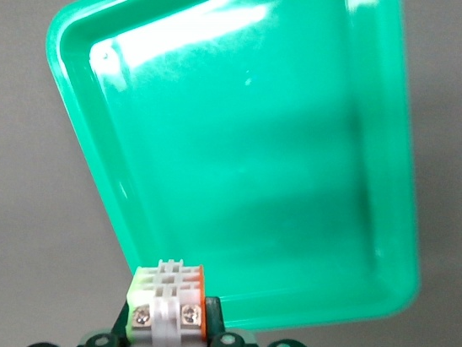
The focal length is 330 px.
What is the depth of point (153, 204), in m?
0.331
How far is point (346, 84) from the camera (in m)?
0.262
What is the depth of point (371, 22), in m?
0.231
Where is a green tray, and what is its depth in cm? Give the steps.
Position in the image: (241, 127)
Endpoints: (90, 169), (410, 151)
Size in the image = sqrt((410 - 90)^2 + (169 - 151)^2) = 321 px
Actual size: about 26.5 cm
Depth = focal length * actual size / size in the image = 330 * 26.5 / 321 = 27.2 cm
